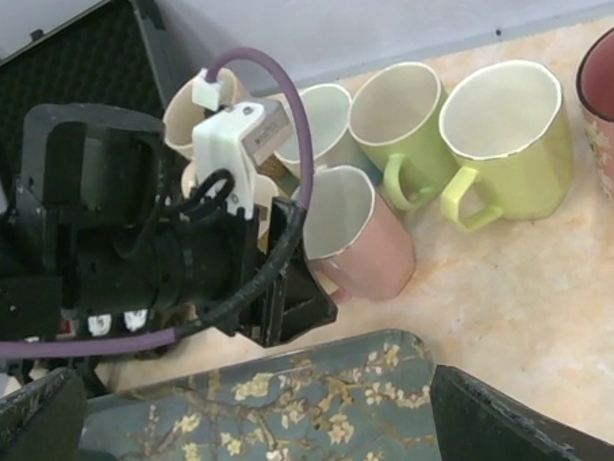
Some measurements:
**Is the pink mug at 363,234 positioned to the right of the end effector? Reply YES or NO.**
YES

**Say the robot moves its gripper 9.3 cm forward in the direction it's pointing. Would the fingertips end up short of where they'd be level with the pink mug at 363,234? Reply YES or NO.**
YES

